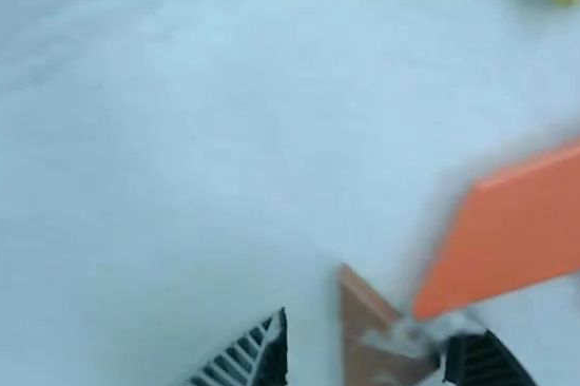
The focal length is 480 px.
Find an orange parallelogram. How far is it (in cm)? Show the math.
Location: (562, 212)
Opposite edges: (515, 165), (556, 275)
Apparent span = √((556 − 515)² + (275 − 165)²) = 117 px
Physical span ≈ 2.5 cm
Distance from the camera = focal length × physical span / apparent span = 480 × 2.5 / 117 = 10.3 cm
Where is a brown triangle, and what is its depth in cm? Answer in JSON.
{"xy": [377, 375], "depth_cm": 12.2}
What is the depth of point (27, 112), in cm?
11.8
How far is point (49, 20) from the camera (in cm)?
10.9
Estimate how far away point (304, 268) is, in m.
0.116
